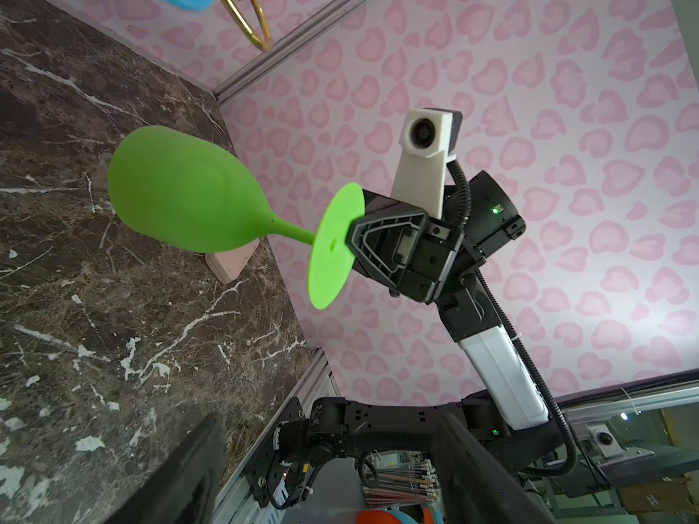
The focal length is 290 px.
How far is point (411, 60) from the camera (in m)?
0.687
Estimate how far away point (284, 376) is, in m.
0.645
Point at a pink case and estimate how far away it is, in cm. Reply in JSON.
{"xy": [228, 263], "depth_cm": 55.1}
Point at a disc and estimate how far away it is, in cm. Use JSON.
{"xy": [330, 263], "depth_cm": 17.8}
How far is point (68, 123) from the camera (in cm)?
39.0
